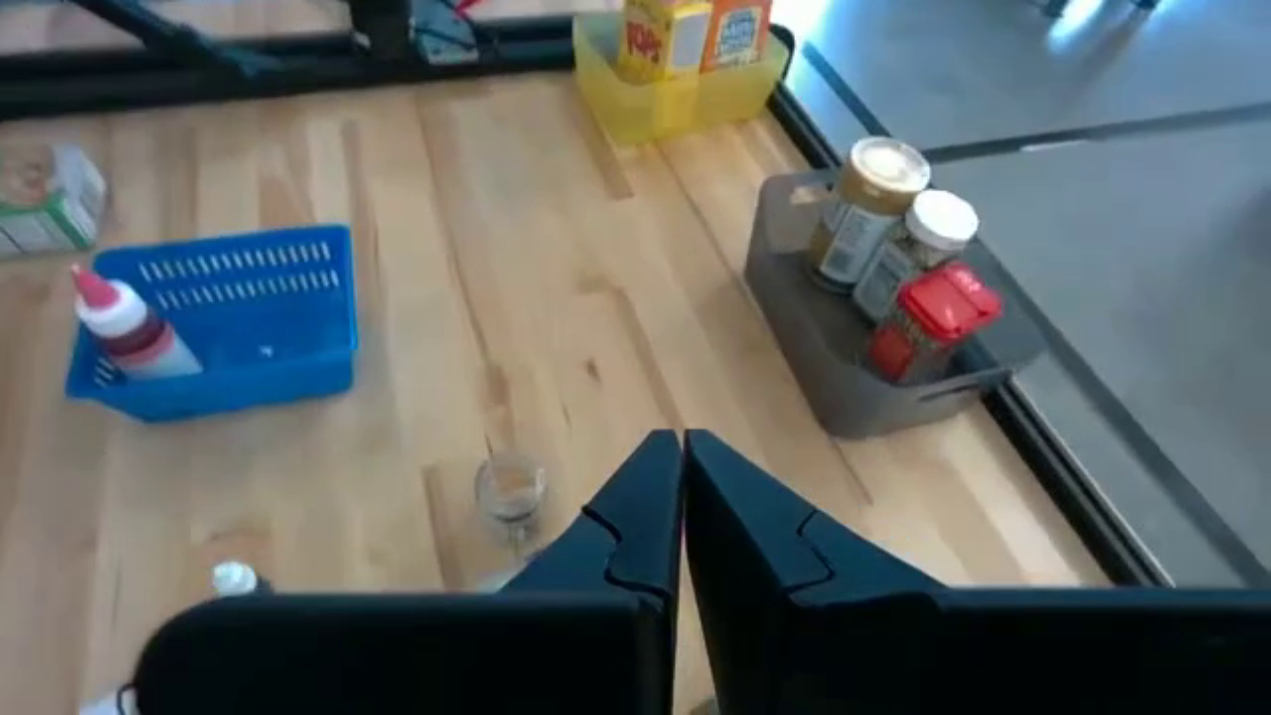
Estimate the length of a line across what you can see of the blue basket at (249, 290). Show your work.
Physical size ~ 11.5 cm
Edge pixels: (199, 241), (220, 412)
Apparent size = sqrt((220 - 199)**2 + (412 - 241)**2) = 172 px
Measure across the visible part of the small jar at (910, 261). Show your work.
Physical size ~ 10.5 cm
Edge pixels: (869, 317), (959, 197)
Apparent size = sqrt((959 - 869)**2 + (317 - 197)**2) = 150 px
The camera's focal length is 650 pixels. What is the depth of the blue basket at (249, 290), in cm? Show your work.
Distance from the camera = focal length * physical size / apparent size = 650 * 11.5 / 172 = 43.5 cm
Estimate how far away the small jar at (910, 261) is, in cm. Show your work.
Distance from the camera = focal length * physical size / apparent size = 650 * 10.5 / 150 = 45.5 cm
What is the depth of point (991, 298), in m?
0.429
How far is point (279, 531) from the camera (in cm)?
37.6
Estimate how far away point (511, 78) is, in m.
0.658
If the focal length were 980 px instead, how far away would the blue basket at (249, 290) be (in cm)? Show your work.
Distance from the camera = focal length * physical size / apparent size = 980 * 11.5 / 172 = 65.5 cm
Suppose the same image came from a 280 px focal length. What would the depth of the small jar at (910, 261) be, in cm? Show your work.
Distance from the camera = focal length * physical size / apparent size = 280 * 10.5 / 150 = 19.6 cm
